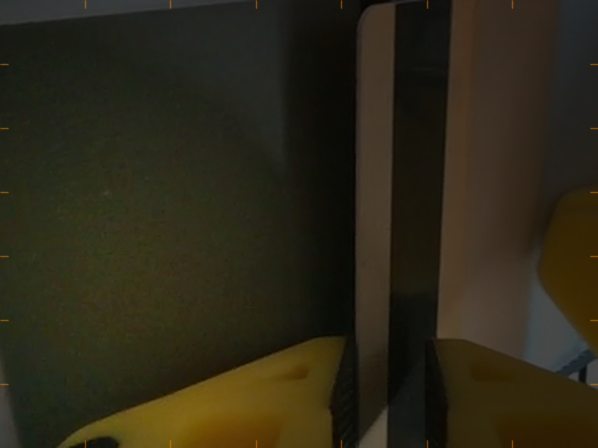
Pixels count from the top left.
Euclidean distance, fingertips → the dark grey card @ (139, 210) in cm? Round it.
4cm
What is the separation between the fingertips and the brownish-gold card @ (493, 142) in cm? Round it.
4cm
